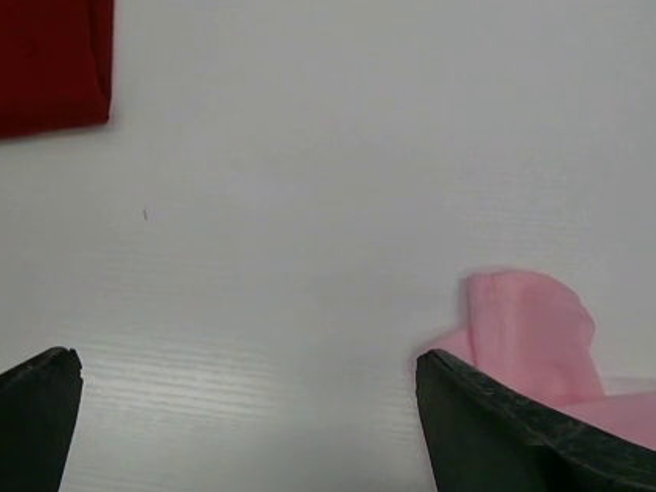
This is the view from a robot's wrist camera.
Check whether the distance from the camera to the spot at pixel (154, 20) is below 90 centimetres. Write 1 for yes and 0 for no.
1
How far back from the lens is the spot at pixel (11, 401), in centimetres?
10 centimetres
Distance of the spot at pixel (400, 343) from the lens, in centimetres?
35 centimetres
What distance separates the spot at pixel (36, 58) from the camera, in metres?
0.36 metres
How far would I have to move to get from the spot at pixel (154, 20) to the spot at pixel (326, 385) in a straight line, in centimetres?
26 centimetres
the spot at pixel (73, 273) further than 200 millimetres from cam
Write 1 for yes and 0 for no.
1
